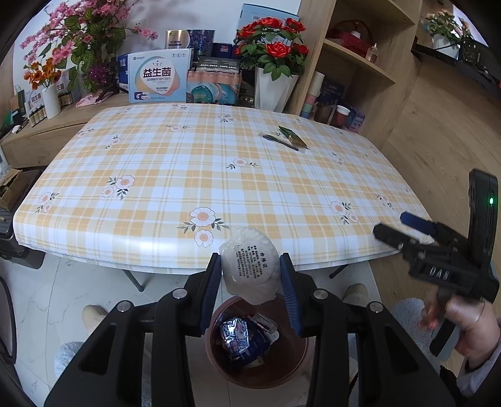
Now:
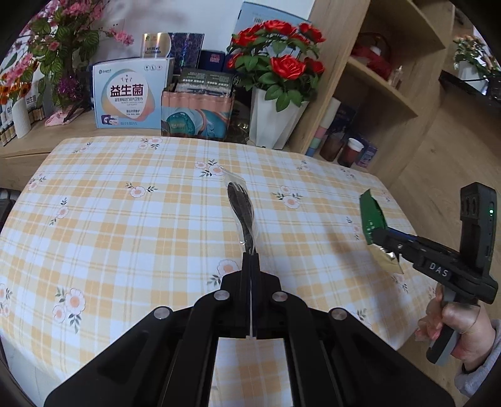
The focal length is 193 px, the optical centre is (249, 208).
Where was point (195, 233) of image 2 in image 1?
[218, 145]
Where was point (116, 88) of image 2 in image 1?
[148, 70]
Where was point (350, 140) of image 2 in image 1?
[338, 107]
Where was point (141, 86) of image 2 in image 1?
[169, 69]
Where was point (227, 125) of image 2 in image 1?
[237, 95]
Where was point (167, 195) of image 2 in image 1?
[197, 130]
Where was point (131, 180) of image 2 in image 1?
[170, 124]
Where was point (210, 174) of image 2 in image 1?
[226, 121]
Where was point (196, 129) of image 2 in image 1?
[214, 98]
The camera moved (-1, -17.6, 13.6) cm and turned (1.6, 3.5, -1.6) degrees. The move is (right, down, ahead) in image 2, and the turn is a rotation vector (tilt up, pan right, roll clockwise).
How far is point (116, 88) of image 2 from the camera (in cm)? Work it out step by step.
Same point in image 1: (148, 70)
Lens distortion: too large to triangulate
Depth ≈ 40.1 cm
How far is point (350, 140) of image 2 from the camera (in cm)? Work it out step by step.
Same point in image 1: (338, 107)
Lens distortion: too large to triangulate
Depth ≈ 63.5 cm
